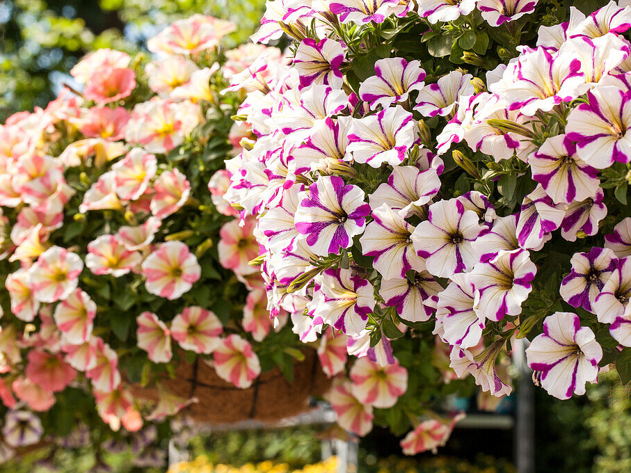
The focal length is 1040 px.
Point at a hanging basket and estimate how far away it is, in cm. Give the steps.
Position in the image: (245, 399)
Edge pixels: (136, 395), (328, 386)
Apparent size = √((328 - 136)² + (395 - 386)²) = 192 px
Real size ≈ 23.8 cm
Distance from the camera = focal length × real size / apparent size = 1040 × 23.8 / 192 = 128.9 cm
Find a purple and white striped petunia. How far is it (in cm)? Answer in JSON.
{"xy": [610, 125], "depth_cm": 78.7}
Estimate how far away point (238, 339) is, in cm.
115.7
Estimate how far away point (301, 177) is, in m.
0.915
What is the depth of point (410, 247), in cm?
87.2
